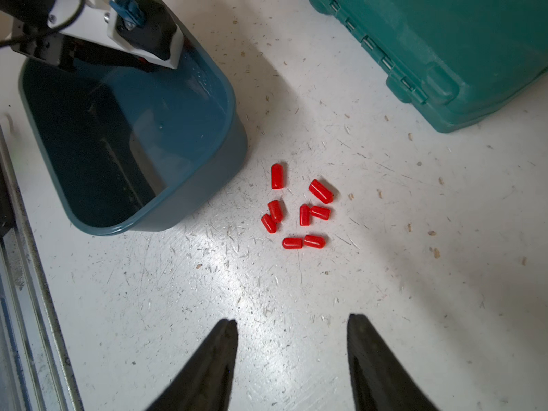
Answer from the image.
fingertips to the dark teal storage box @ (461, 53), full move in tool frame pls
In cm, please. No need to be exact. Number only. Use signs: + is right and up and forward.
(11, 10, 11)

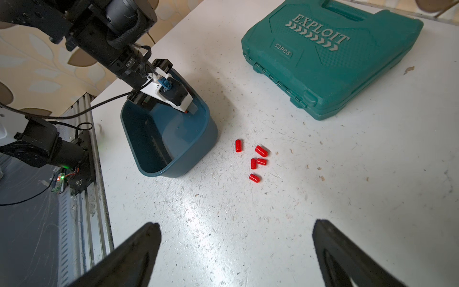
fingertips to the dark teal storage box @ (322, 47), full move in tool frame pls
In cm, please. No need to be exact. Number only. Positive means right and up and forward.
(15, 10, 24)

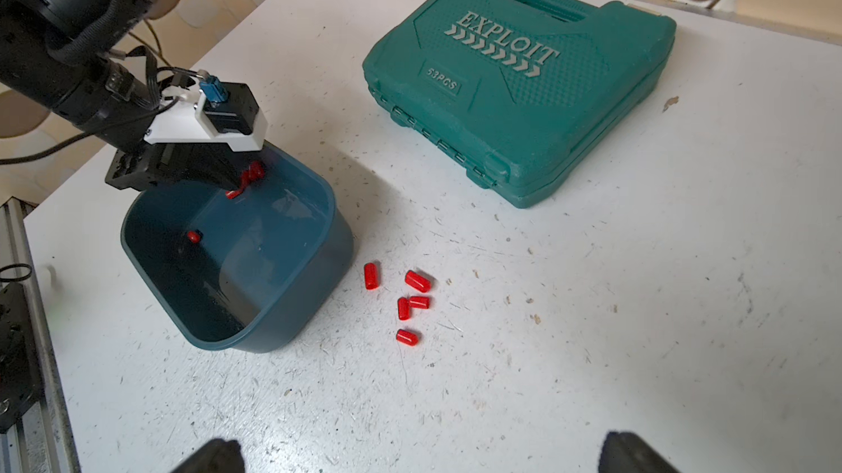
fingertips to the green EXPLOIT case @ (511, 70), full move in tool frame pls
In cm, please. No need to be exact. Number only. Positive means right and up and forward.
(8, 7, 30)

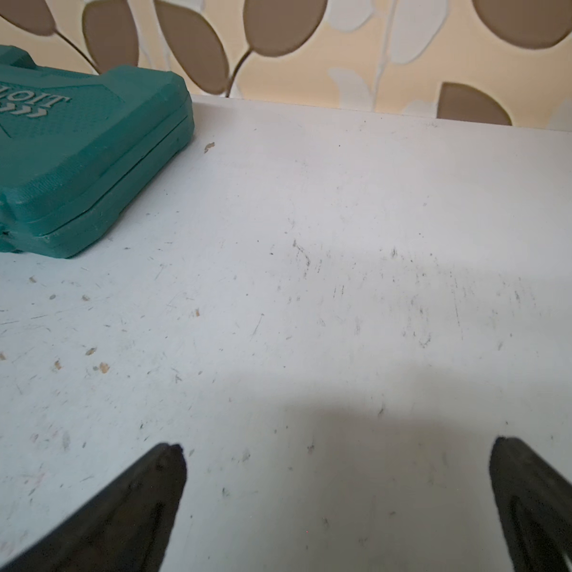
fingertips to the green EXPLOIT case @ (14, 151), full move in tool frame pls
In cm, please. No need to be exact. Number only. Count right and up and forward as positive.
(-21, 6, 16)

